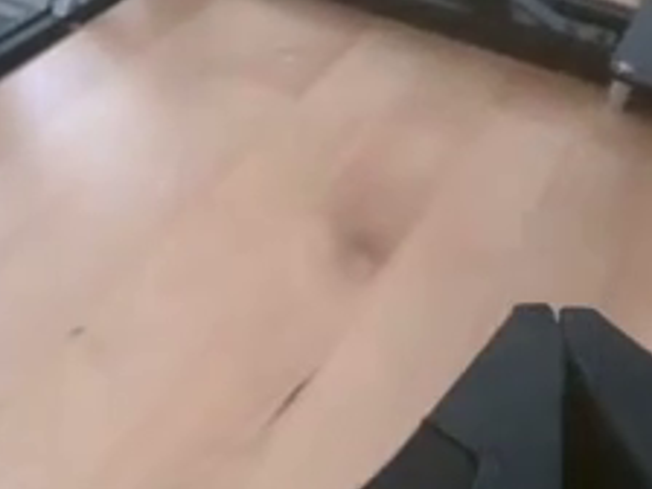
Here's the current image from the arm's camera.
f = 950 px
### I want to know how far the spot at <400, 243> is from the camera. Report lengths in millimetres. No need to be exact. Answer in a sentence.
The spot at <400, 243> appears at a camera distance of 431 mm.

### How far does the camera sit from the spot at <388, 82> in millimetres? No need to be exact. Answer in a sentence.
The spot at <388, 82> appears at a camera distance of 529 mm.

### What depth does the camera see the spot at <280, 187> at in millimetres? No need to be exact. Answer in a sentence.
The spot at <280, 187> appears at a camera distance of 456 mm.

